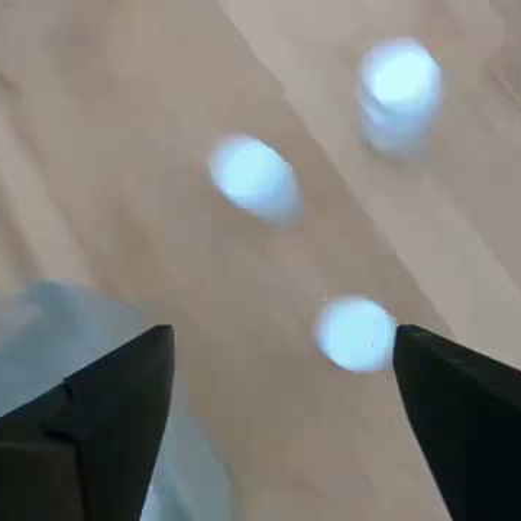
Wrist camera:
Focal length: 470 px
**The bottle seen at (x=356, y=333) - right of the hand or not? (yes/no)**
Yes

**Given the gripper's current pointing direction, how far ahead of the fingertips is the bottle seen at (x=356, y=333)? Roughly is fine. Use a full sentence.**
The forward offset of the bottle seen at (x=356, y=333) from the gripper's fingertips along the approach axis is 12 centimeters.

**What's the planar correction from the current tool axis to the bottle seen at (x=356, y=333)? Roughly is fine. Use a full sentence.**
To center the bottle seen at (x=356, y=333) on the tool axis, the gripper moves 5 centimeters right and 7 centimeters down.

